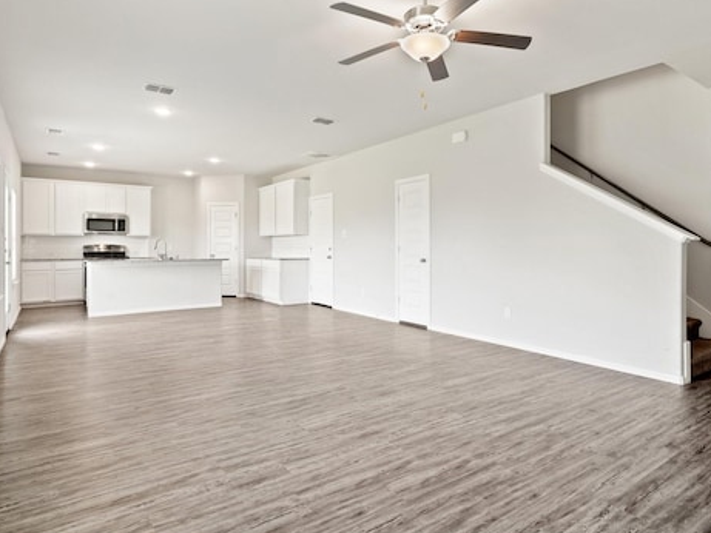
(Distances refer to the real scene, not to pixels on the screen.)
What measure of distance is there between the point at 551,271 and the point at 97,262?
698 cm

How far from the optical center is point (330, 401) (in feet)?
12.0

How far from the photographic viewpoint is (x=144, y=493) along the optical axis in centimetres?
239

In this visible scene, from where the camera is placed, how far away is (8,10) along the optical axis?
11.0 ft

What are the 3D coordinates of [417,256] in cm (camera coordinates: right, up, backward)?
(87, 15, -670)

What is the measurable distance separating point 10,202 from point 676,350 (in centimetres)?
815

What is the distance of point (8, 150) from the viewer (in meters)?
6.46

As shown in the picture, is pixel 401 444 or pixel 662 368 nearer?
pixel 401 444

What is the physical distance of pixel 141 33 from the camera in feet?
11.9

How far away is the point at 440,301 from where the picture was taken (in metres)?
6.34

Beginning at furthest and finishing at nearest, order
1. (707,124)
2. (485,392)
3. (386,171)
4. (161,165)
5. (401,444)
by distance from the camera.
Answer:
1. (161,165)
2. (386,171)
3. (707,124)
4. (485,392)
5. (401,444)

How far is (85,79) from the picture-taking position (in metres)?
4.68

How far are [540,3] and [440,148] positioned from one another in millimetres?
3234

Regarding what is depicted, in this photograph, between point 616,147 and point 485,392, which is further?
point 616,147

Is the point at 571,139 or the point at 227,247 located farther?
the point at 227,247

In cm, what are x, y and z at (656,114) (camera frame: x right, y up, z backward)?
(319, 161, -485)

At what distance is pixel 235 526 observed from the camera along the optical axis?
6.90ft

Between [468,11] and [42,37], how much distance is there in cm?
319

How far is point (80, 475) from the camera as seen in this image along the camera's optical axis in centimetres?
260

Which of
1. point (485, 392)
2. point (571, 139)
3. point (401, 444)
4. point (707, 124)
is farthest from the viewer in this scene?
point (571, 139)

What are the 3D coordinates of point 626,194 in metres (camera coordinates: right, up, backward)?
(3.00, 0.79, -5.11)

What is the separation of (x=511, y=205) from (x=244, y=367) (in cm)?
330

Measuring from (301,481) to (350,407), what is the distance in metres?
1.08
